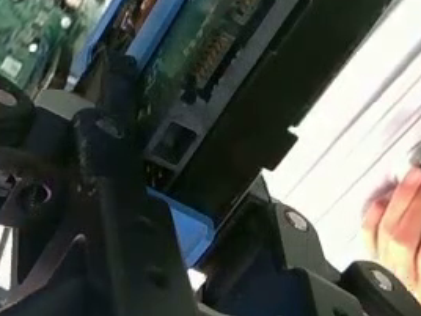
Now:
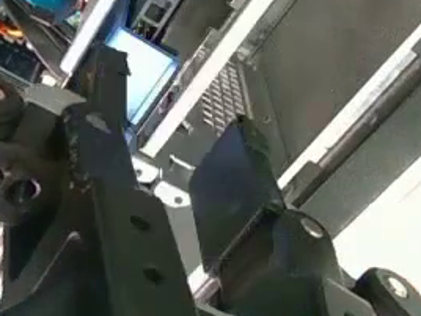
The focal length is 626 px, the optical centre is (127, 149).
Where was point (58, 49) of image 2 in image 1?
out of view
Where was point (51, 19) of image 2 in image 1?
out of view
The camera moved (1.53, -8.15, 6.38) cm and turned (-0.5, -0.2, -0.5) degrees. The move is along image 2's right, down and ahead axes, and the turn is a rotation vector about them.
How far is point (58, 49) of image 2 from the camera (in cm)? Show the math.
In image 1: out of view, so can't triangulate
Depth by eye: about 27.6 cm
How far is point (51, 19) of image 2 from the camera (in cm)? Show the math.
In image 1: out of view, so can't triangulate
Depth by eye: about 27.7 cm
